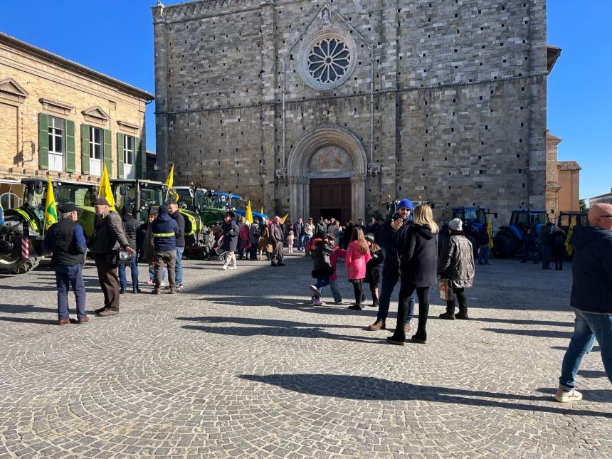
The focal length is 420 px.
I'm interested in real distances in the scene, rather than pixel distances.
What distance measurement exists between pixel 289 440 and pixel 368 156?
19100 mm

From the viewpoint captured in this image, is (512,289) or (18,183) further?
(18,183)

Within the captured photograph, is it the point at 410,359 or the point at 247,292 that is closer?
the point at 410,359

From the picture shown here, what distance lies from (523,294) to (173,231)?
6.60 metres

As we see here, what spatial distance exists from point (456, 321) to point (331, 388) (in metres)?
3.07

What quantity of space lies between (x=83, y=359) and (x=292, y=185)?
60.0ft

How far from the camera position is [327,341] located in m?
4.67

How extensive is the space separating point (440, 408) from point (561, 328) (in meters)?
3.37

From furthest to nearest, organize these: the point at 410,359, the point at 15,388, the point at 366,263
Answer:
the point at 366,263 → the point at 410,359 → the point at 15,388

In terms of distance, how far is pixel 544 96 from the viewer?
1839cm

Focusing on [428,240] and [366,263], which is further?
[366,263]

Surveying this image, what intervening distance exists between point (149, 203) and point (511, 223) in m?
13.7

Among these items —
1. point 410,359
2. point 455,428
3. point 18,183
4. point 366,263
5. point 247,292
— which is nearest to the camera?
point 455,428

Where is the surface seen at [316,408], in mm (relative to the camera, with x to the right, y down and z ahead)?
(73, 1260, 2957)

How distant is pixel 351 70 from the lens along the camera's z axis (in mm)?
20844

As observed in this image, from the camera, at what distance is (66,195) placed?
10695mm

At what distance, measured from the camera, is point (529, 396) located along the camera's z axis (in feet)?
10.5

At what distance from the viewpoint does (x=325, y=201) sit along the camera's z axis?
22281 mm

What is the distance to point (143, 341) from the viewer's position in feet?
15.0

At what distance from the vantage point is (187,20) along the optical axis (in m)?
23.6

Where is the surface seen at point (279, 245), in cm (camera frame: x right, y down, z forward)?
(-77, 45, 1216)

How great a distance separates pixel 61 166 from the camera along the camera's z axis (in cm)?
1739

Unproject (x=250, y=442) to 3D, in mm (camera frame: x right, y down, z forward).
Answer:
(-330, 1272, 2516)
